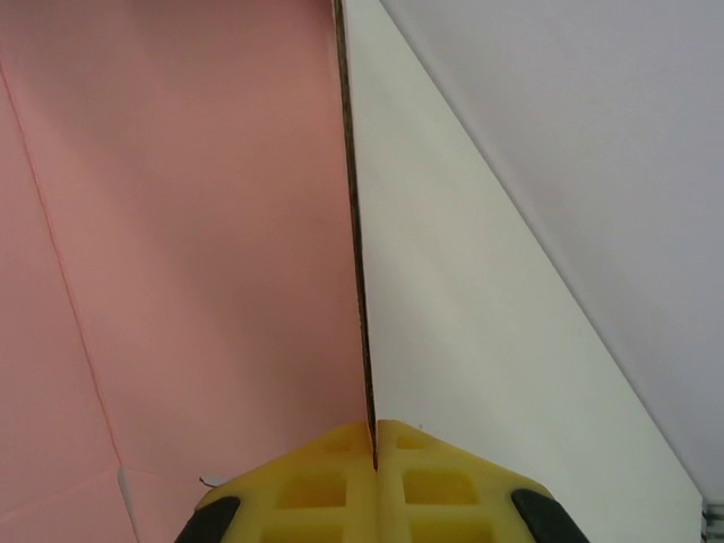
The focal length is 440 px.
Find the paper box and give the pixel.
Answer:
(182, 226)

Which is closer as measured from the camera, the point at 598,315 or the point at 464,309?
the point at 464,309

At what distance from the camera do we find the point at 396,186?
0.347 meters

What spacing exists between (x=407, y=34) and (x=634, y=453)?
480 millimetres

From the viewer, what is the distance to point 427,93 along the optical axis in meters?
0.418

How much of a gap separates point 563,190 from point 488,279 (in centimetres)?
13.4

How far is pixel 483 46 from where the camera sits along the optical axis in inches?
16.27

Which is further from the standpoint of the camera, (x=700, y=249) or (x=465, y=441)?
(x=700, y=249)

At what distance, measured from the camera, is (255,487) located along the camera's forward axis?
0.067 metres

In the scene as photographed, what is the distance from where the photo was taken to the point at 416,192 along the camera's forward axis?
1.179 feet

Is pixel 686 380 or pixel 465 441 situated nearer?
pixel 465 441

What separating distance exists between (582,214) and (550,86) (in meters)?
0.125

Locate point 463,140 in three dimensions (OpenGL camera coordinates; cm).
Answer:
(9.7, 12.8, -43.1)

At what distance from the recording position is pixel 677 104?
1.131 feet

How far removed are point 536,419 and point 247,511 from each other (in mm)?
349

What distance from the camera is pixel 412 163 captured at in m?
0.369

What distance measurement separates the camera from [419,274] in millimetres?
330

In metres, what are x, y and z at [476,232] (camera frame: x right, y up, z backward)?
(0.100, 0.034, -0.394)
